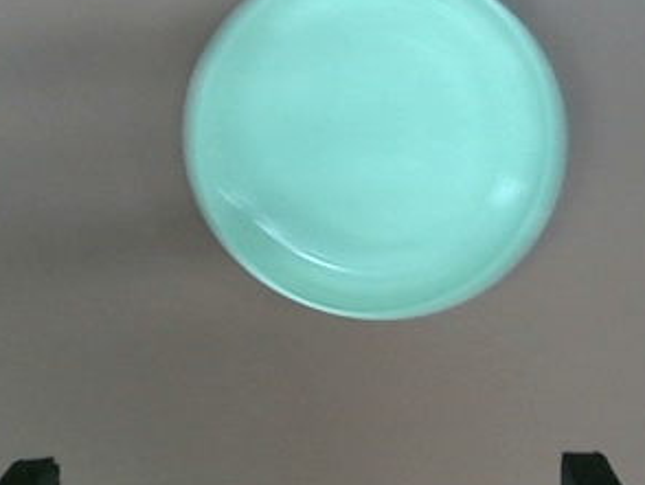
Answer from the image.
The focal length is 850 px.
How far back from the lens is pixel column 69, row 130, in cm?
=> 48.7
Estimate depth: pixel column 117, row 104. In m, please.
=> 0.480
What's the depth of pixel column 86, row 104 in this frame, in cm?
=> 48.1
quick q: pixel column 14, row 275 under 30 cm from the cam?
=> nope
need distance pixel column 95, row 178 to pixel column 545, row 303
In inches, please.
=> 10.7
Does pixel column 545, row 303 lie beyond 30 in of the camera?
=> nope
